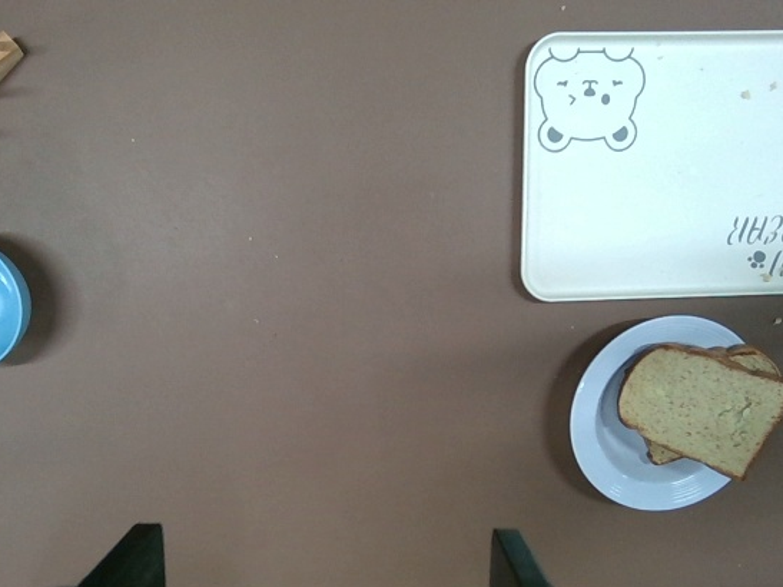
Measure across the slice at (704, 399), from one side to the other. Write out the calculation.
Real span ≈ 10.7 cm
Edge pixels: (681, 455), (722, 360)
Span in the image = √((722 - 681)² + (455 - 360)²) = 103 px
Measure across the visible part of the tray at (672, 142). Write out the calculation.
Real span ≈ 26.8 cm
Edge pixels: (669, 33), (669, 297)
Span in the image = 297 - 33 = 264 px
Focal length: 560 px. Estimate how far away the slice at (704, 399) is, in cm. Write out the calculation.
Depth = focal length · real span / span in the image = 560 · 10.7 / 103 = 58.2 cm
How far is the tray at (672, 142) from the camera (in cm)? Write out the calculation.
Depth = focal length · real span / span in the image = 560 · 26.8 / 264 = 56.8 cm
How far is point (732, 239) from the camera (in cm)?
59.9
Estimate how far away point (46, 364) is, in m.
0.583
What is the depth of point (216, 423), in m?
0.605
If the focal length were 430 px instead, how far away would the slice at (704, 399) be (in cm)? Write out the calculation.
Depth = focal length · real span / span in the image = 430 · 10.7 / 103 = 44.7 cm
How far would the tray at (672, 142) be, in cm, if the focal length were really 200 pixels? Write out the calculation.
Depth = focal length · real span / span in the image = 200 · 26.8 / 264 = 20.3 cm
